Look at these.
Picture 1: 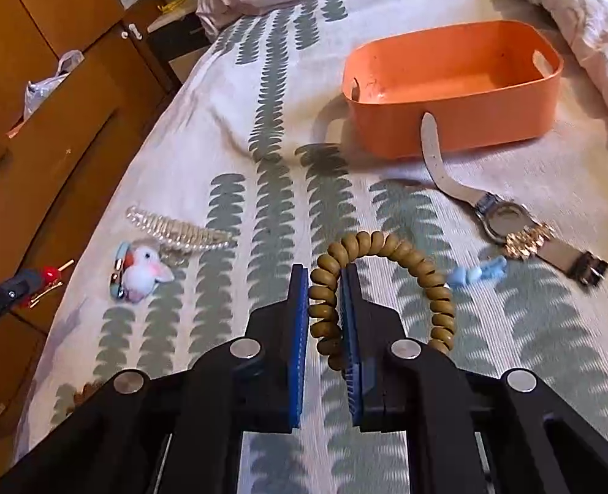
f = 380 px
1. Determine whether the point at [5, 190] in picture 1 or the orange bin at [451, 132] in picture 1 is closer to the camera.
the orange bin at [451, 132] in picture 1
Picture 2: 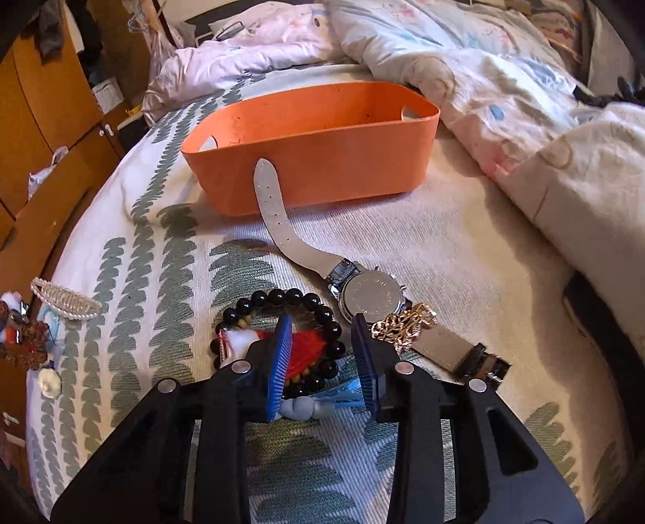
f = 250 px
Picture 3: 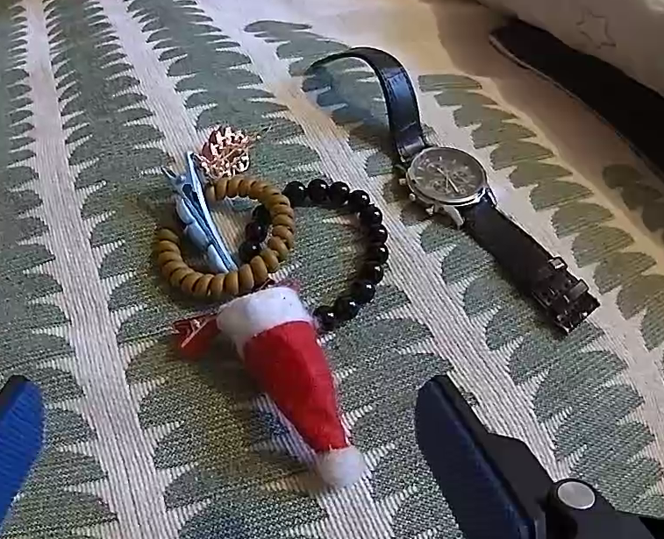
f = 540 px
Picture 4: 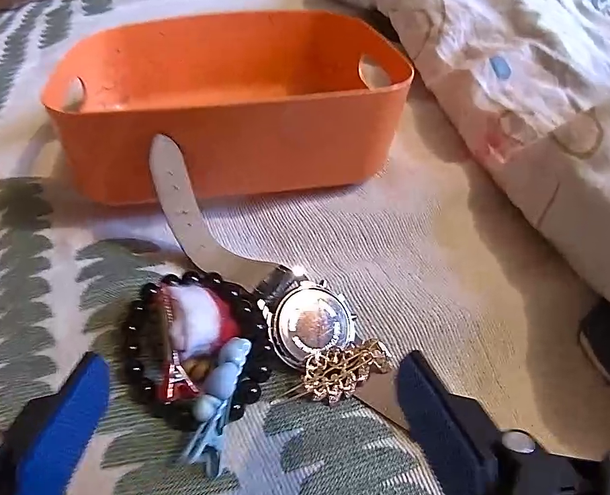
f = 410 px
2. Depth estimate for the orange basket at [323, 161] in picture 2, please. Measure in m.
0.15 m
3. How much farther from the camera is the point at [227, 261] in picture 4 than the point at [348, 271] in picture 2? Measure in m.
0.05 m
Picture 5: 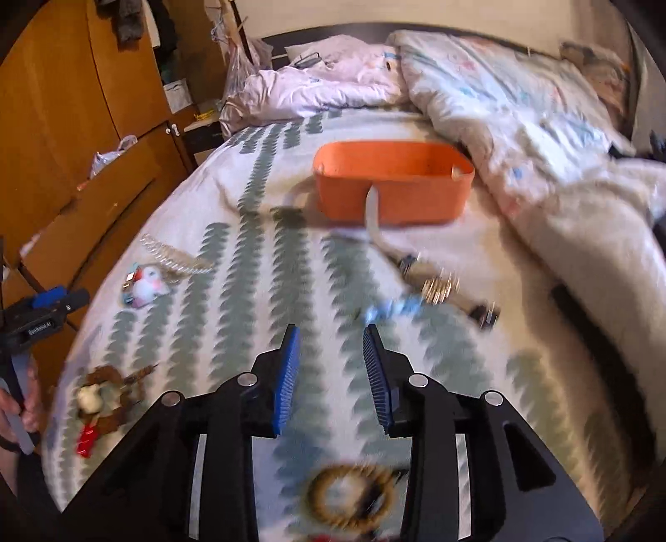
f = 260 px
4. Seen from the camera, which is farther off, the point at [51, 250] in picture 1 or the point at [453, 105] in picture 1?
the point at [51, 250] in picture 1
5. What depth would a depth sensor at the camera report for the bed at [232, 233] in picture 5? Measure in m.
0.36 m
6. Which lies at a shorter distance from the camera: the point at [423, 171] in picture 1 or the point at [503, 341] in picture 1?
the point at [503, 341] in picture 1
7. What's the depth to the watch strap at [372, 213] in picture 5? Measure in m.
0.27 m
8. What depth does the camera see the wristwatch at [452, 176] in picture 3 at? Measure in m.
0.24 m
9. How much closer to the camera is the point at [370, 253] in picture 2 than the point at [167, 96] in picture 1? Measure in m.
1.46 m
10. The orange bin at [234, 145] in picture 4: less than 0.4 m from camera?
yes
